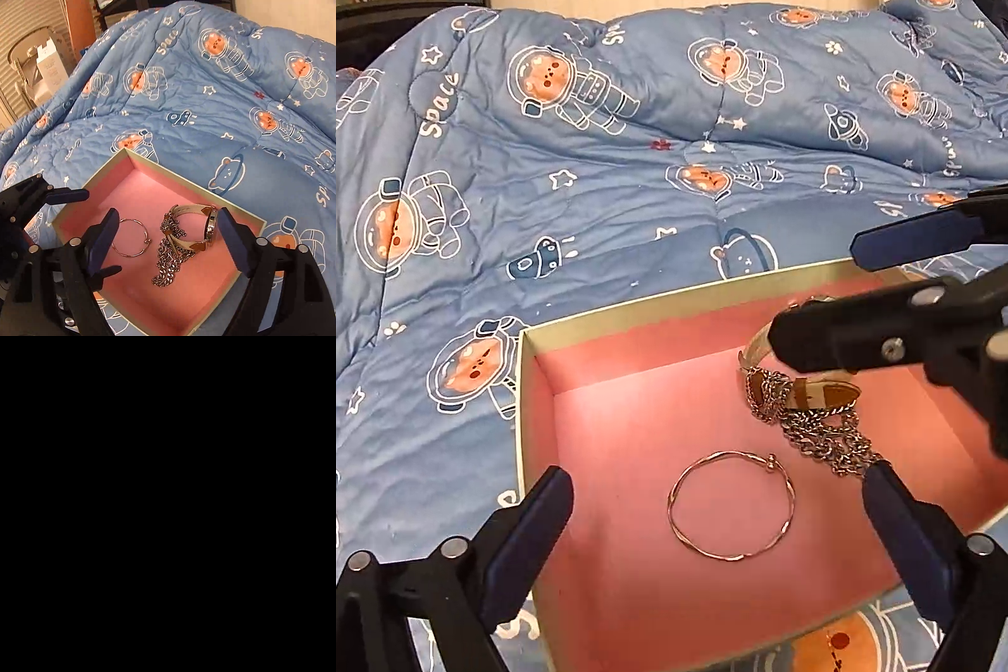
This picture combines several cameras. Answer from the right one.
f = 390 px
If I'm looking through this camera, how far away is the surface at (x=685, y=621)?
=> 117 mm
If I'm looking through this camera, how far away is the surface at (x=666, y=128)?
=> 361 mm
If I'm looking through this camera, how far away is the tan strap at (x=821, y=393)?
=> 157 mm
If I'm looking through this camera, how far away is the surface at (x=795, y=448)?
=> 165 mm
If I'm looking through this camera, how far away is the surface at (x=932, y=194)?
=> 334 mm
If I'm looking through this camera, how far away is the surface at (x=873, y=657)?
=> 93 mm
